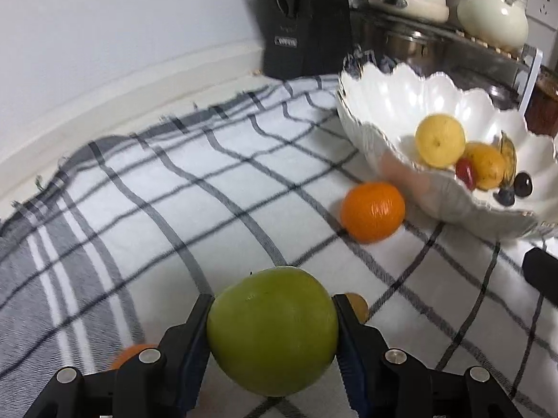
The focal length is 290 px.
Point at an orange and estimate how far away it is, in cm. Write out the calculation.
Pixel: (372, 215)
Endpoints: (372, 182), (372, 242)
Size in pixels = 242 - 182 = 60 px
True size ~ 4.2 cm
Depth = focal length * true size / size in pixels = 290 * 4.2 / 60 = 20.3 cm
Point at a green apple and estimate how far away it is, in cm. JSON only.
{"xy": [271, 327], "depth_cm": 8.5}
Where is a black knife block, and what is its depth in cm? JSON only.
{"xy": [313, 43], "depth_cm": 38.7}
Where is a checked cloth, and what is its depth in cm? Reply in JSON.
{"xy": [162, 215], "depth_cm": 23.3}
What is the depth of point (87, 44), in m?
0.262
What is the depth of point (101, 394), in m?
0.061
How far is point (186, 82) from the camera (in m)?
0.392
